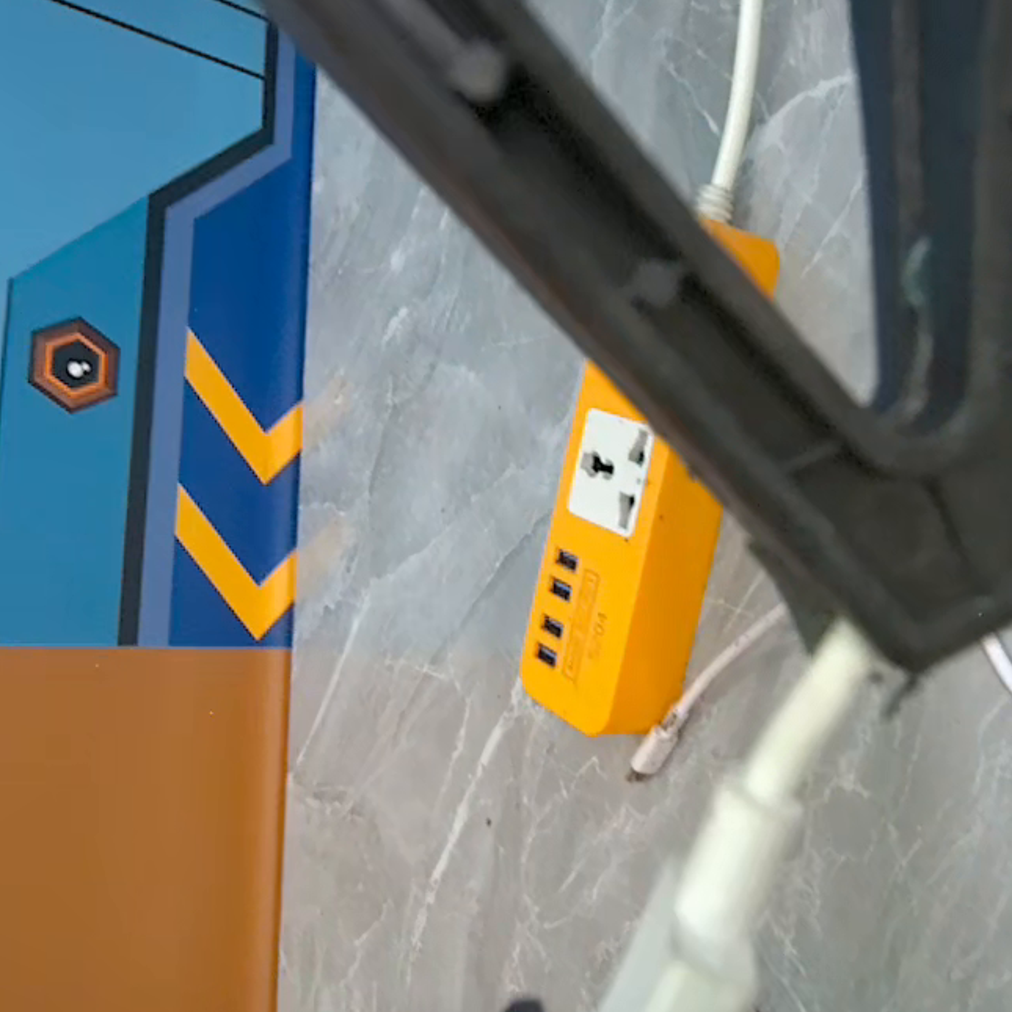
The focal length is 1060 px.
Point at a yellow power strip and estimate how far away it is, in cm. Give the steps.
Location: (633, 538)
Endpoints: (547, 540), (708, 574)
Apparent size = √((708 - 547)² + (574 - 540)²) = 165 px
Actual size ≈ 5.6 cm
Distance = focal length × actual size / apparent size = 1060 × 5.6 / 165 = 36.0 cm
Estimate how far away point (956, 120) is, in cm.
6.6
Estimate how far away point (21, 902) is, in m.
0.495
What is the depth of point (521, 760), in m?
0.410
